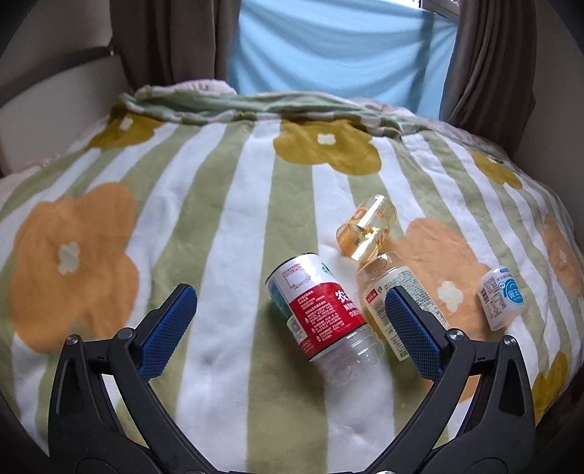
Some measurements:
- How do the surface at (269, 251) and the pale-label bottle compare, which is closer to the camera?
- the pale-label bottle
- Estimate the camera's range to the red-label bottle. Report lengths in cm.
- 16.5 centimetres
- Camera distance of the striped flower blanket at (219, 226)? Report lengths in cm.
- 29.4 centimetres
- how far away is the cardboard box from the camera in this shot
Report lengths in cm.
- I don't see the cardboard box anywhere in the frame.
